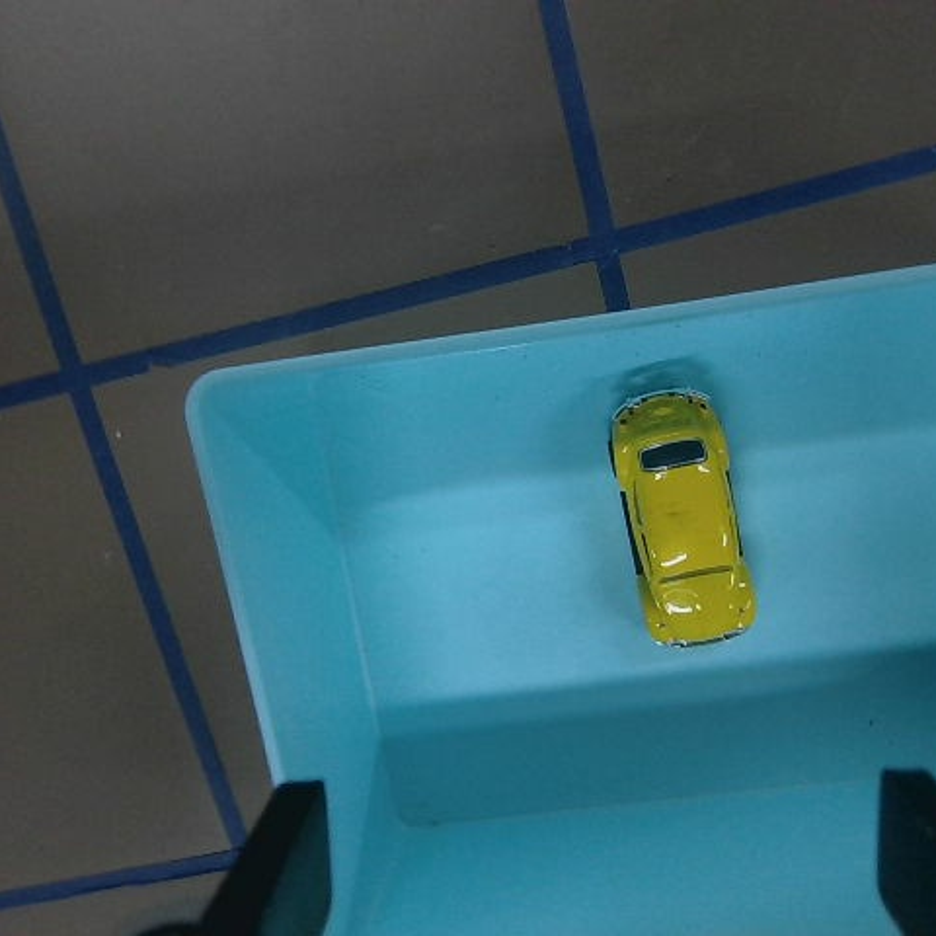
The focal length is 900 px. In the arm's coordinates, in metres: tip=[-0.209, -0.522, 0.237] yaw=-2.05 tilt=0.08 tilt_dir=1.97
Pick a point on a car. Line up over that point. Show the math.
Car: at (667, 439)
Going straight down, the gripper lands at: (587, 517)
Error right in the image ≈ 0.032 m
Error up in the image ≈ 0.038 m
Image right, in the arm's axes = (cos(yaw), sin(yaw)) = (cos(-2.05), sin(-2.05)) = (-0.461, -0.887)
Image up, in the arm's axes = (-sin(yaw), cos(yaw)) = (0.887, -0.461)
Move = error right · image right + error up · image up = 0.032 · (-0.461, -0.887) + 0.038 · (0.887, -0.461) = (0.019, -0.046) m
Goal = tip + move = (-0.209, -0.522) + (0.019, -0.046) = (-0.190, -0.568) m
Distance to move = √(0.019² + (-0.046)²) = 0.050 m
Already lined up (within 0.02 m)? 0.050 ≥ 0.02, so no
